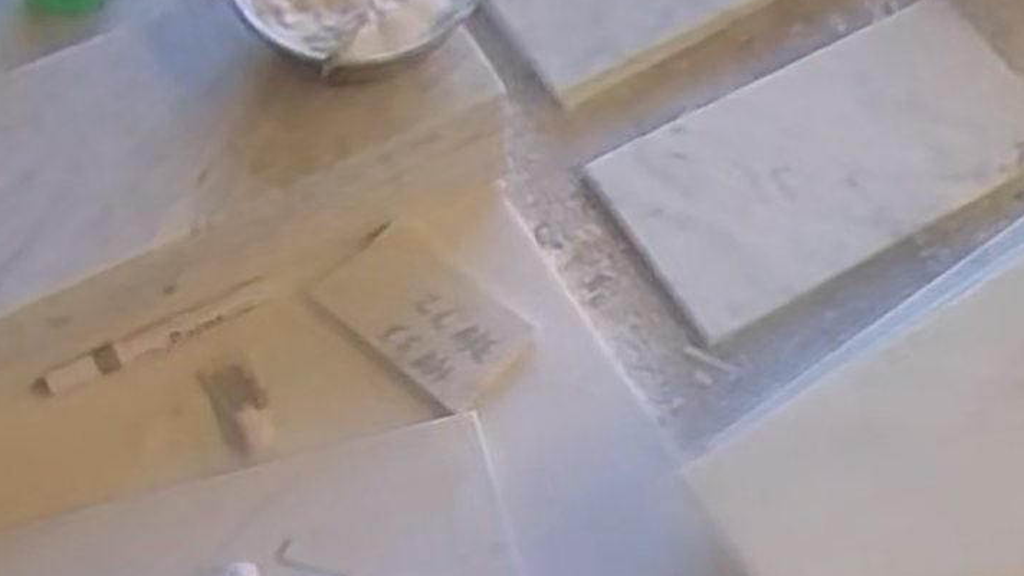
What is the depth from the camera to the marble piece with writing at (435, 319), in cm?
65.5
